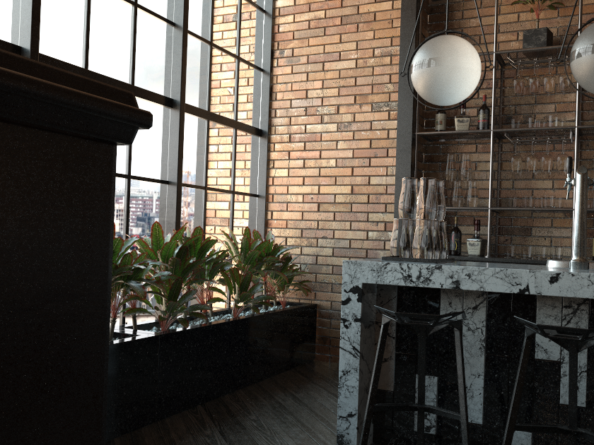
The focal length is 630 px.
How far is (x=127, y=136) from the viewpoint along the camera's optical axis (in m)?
0.68

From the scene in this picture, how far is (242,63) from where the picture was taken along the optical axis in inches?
200

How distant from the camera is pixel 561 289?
8.24 feet

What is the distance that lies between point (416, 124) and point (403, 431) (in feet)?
8.41

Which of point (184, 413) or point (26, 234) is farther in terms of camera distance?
point (184, 413)

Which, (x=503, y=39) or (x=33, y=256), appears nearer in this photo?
(x=33, y=256)

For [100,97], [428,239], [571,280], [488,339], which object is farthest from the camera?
[428,239]

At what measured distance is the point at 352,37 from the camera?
16.5 ft

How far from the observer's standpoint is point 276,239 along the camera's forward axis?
5.28 m

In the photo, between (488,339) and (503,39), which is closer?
(488,339)

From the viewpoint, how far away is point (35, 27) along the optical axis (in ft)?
10.3

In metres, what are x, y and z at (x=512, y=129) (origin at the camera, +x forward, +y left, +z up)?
(4.51, -1.55, 0.67)

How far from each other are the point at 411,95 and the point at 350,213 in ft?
3.36

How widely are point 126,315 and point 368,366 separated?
131cm

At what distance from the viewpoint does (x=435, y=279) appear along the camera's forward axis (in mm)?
2735

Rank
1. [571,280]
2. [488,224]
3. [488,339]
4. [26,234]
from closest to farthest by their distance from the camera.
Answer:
[26,234]
[571,280]
[488,339]
[488,224]

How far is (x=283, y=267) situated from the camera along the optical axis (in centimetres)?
468

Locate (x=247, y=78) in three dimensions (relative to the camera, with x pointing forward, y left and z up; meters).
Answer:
(5.15, 0.41, 1.18)

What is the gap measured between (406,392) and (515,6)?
11.0 ft

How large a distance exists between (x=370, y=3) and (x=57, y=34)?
258 cm

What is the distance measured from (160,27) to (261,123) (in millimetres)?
1414

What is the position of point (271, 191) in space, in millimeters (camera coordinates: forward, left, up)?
(5313, 213, 260)

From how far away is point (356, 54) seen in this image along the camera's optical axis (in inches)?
198
